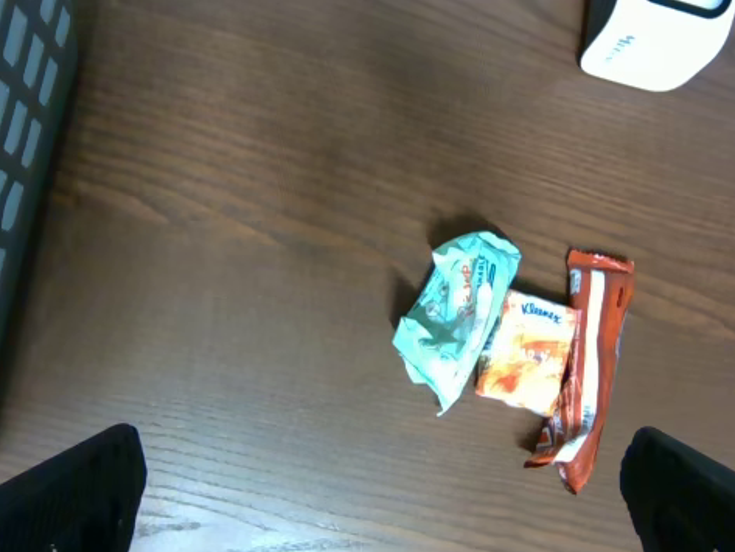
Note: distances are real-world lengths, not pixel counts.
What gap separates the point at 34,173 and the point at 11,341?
0.338 feet

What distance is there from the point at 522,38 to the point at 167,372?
14.04 inches

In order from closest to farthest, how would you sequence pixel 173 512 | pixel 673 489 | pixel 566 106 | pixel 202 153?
pixel 673 489 < pixel 173 512 < pixel 202 153 < pixel 566 106

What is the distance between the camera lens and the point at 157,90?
0.343 metres

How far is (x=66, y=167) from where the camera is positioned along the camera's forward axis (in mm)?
328

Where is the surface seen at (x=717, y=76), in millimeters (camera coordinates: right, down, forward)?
(294, -167, 414)

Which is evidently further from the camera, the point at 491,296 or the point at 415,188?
the point at 415,188

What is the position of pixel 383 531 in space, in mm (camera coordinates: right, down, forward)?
(10, 168, 330)

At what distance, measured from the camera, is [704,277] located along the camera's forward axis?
0.388 metres

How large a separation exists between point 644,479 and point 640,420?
0.326m

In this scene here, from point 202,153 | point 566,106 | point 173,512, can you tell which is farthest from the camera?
point 566,106

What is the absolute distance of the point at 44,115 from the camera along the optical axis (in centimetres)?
30.0

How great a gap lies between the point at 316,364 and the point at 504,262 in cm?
14.1

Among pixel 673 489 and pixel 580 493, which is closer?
pixel 673 489

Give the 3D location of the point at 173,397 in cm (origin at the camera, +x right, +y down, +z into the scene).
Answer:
(-12.3, 7.7, 32.1)

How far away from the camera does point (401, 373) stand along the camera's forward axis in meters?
0.344

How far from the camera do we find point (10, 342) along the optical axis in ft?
1.018

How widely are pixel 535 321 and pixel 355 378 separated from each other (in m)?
0.126

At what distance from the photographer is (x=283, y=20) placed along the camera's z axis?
362 mm

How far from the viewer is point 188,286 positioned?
0.331 m

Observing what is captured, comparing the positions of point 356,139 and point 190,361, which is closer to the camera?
point 190,361

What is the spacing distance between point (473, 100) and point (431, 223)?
101 mm

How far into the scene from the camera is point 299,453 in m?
0.328
